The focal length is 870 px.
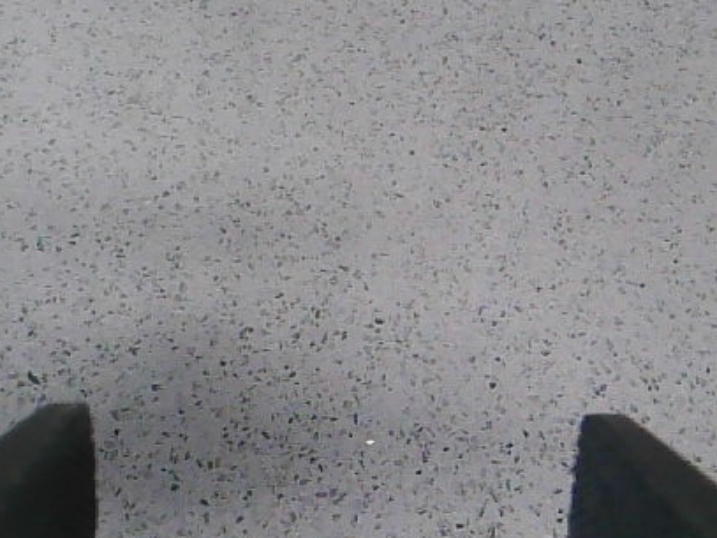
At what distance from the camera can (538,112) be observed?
0.36 metres

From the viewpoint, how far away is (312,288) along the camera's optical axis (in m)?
0.31

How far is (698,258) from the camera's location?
0.33 meters

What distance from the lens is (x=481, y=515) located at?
0.919 ft

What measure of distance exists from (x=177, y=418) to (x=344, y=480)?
5.8 centimetres

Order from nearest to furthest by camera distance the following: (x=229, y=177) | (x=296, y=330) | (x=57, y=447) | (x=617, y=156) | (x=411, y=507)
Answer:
1. (x=57, y=447)
2. (x=411, y=507)
3. (x=296, y=330)
4. (x=229, y=177)
5. (x=617, y=156)

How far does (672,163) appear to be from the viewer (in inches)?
13.86

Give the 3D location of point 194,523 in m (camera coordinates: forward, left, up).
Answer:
(0.269, 0.051, -0.079)

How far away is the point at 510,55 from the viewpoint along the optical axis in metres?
0.37

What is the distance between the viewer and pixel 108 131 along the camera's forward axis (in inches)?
13.02

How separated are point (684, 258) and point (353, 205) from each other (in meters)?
0.13

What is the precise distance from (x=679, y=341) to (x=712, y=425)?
31mm

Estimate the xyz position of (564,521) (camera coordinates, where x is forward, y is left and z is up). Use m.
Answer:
(0.281, -0.066, -0.081)

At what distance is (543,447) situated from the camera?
29.2cm

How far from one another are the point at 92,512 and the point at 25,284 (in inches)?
7.95

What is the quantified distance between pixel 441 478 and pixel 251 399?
6.8 centimetres

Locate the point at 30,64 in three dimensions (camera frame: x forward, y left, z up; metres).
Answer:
(0.341, 0.129, 0.081)

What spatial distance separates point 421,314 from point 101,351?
11.1cm

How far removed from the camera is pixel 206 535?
26.8cm

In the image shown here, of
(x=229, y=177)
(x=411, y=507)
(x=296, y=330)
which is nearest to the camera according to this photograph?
(x=411, y=507)

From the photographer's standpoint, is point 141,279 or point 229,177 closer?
point 141,279

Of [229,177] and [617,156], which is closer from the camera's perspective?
[229,177]

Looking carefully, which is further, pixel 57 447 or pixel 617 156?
pixel 617 156
